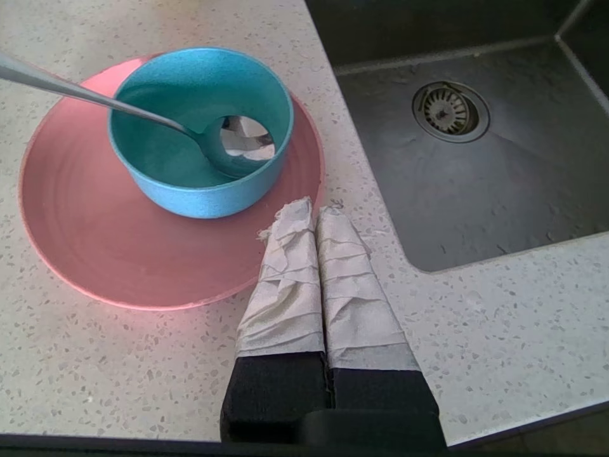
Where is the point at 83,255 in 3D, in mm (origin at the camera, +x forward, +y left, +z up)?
(246, 139, -17)

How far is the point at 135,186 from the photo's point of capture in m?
0.282

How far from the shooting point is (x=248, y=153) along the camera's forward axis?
26.7cm

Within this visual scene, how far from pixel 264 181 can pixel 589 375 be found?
0.794 feet

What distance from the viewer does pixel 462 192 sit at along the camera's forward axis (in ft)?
1.938

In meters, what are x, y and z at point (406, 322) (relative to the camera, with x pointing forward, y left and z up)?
(0.278, -0.066, -0.062)

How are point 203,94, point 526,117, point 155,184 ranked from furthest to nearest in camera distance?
point 526,117
point 203,94
point 155,184

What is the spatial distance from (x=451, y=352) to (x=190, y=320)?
0.170 metres

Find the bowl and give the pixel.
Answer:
(193, 184)

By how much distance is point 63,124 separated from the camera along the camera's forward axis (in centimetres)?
27.5

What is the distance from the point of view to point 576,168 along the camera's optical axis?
0.626m

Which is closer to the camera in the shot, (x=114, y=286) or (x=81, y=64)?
(x=114, y=286)

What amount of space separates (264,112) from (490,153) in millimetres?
456

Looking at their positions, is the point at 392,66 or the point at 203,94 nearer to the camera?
the point at 203,94

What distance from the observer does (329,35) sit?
0.608m

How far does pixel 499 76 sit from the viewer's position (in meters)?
0.698

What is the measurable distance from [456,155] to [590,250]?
0.330 m

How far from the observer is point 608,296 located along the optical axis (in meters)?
0.301
